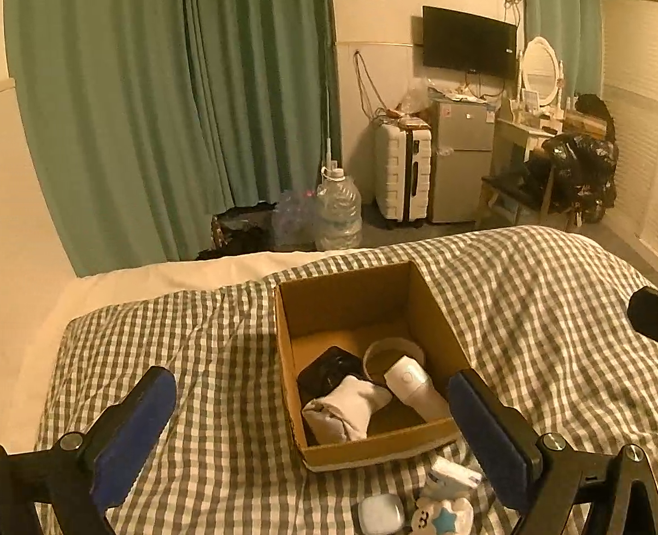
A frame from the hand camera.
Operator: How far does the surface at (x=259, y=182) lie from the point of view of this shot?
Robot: 229.2cm
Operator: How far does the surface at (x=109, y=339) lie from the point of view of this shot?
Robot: 44.2cm
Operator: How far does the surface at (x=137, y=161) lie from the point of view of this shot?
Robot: 120.9cm
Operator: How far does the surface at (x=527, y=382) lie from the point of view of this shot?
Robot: 35.0cm
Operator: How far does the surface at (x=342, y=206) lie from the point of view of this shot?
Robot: 170.7cm
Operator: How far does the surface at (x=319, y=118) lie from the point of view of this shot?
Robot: 211.1cm
